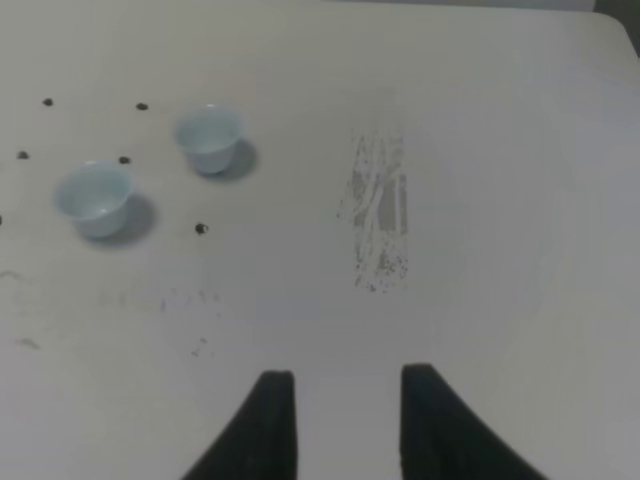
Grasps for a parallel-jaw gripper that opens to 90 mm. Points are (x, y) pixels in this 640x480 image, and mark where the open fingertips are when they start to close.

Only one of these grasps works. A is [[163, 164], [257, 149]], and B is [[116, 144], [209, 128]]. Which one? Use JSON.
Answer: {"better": "A", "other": "finger_hits_object"}

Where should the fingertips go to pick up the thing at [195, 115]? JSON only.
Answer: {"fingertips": [[163, 159], [256, 148]]}

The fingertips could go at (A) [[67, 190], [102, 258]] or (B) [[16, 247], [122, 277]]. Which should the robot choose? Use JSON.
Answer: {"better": "A", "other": "slips"}

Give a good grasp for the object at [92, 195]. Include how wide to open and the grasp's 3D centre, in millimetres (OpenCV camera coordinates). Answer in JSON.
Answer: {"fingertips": [[47, 232], [153, 198]], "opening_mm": 79, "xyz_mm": [-163, -22, 457]}

